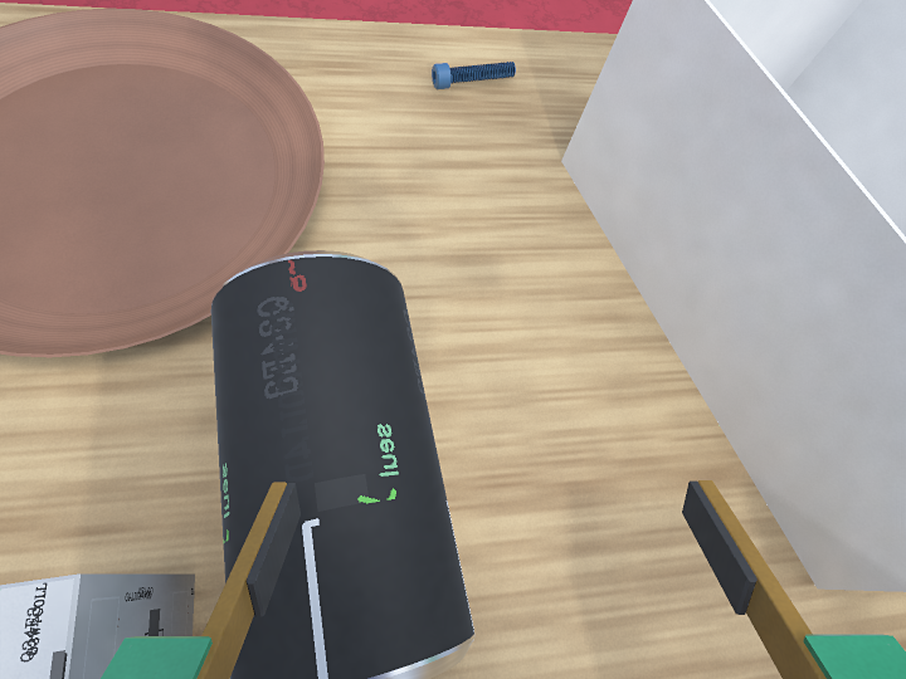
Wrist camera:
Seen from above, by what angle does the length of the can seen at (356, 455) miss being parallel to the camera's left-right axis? About 77°
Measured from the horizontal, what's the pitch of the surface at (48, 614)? About 0°
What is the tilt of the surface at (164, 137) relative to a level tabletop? About 0°
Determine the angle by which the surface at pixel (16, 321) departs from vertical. About 65°
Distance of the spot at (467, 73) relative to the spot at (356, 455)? About 23 centimetres
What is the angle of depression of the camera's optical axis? About 65°
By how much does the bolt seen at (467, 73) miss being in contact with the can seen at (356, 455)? About 14 centimetres
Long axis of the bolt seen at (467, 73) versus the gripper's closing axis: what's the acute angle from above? About 16°
